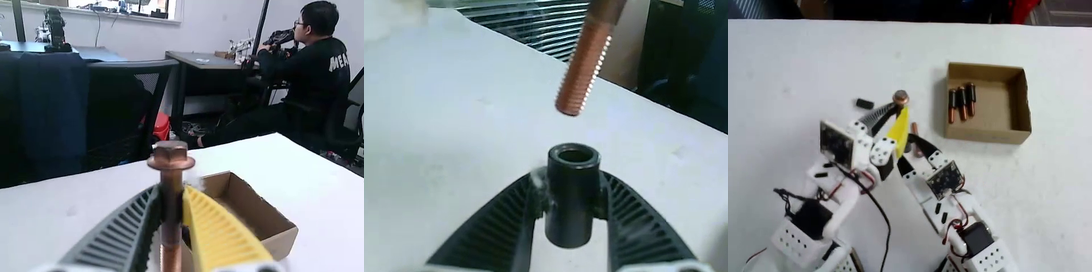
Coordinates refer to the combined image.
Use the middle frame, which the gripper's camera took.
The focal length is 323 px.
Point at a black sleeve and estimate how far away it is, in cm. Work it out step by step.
Location: (574, 210)
Edge pixels: (571, 248), (574, 143)
Span in pixels = sqrt((574 - 571)^2 + (248 - 143)^2) = 105 px
Physical span: about 4.1 cm
Distance = focal length * physical span / span in pixels = 323 * 4.1 / 105 = 12.6 cm
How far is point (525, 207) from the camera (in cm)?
10.8
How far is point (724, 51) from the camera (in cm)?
43.4
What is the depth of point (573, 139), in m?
0.360
